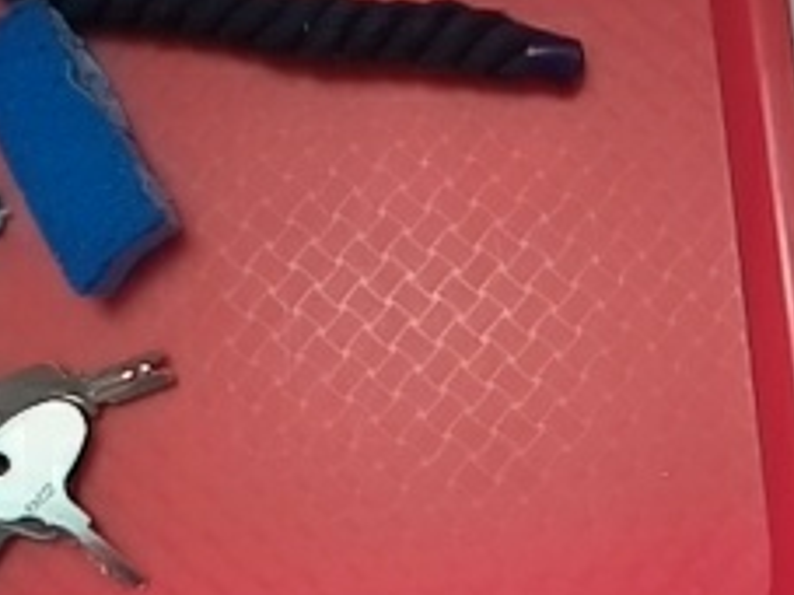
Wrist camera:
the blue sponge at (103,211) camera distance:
28.0 cm
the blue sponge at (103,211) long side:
7.2 cm
